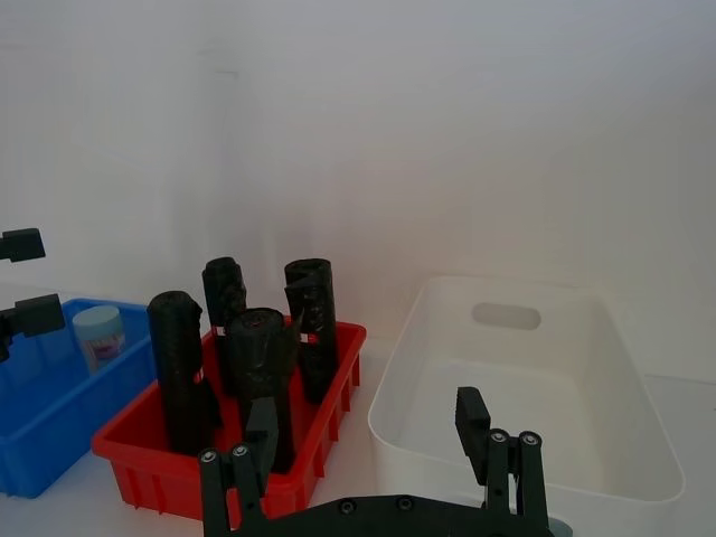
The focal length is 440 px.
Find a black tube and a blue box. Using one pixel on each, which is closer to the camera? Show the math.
Black tube: pixel (309, 279), depth ≈ 42.9 cm
Blue box: pixel (56, 405), depth ≈ 38.7 cm
Comparison: 38.7 < 42.9
Answer: blue box
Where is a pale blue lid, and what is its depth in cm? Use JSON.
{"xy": [101, 321], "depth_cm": 50.8}
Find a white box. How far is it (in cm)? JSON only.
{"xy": [543, 351], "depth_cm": 51.3}
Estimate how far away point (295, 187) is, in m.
0.58
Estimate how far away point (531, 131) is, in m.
0.48
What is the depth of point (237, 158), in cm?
58.5
